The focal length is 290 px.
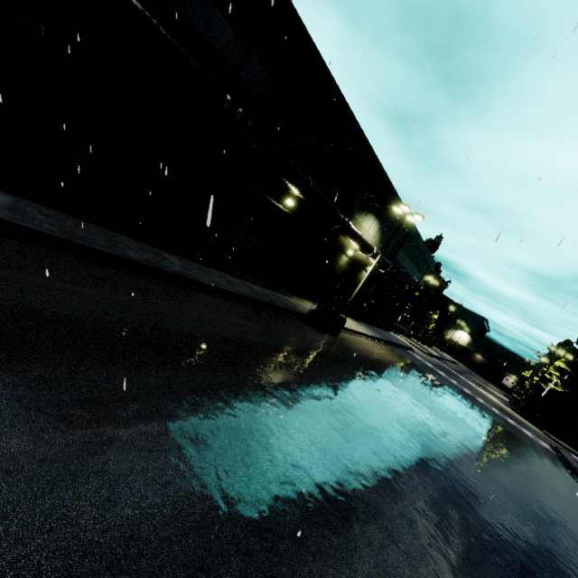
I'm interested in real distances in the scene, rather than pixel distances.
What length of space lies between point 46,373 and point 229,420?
2727 millimetres

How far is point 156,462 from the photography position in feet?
11.6

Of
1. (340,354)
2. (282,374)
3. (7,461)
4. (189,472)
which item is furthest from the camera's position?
(340,354)

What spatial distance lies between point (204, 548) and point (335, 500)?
2.46 metres

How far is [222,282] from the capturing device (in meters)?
12.4

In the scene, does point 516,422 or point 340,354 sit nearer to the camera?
point 340,354

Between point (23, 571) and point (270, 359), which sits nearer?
point (23, 571)

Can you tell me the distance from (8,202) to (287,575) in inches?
387

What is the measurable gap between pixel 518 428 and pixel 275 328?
28.1 metres

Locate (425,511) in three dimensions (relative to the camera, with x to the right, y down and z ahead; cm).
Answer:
(276, 449, 582)

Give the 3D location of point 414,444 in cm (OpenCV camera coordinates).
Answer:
(380, 470, 872)

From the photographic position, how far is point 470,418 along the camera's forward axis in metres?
17.4

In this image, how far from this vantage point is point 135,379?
4.59m

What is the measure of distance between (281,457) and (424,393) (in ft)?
47.2

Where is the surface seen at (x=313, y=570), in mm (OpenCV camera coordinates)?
(293, 3318, 3408)

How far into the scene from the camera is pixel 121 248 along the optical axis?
8992 millimetres

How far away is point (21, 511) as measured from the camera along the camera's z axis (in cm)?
244

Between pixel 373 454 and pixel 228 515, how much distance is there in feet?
14.5

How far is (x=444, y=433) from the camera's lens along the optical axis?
37.8ft

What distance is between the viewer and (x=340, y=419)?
745 cm

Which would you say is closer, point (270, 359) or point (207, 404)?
point (207, 404)

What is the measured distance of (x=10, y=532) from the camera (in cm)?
229

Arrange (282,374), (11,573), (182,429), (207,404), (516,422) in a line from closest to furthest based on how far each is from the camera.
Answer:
(11,573) < (182,429) < (207,404) < (282,374) < (516,422)
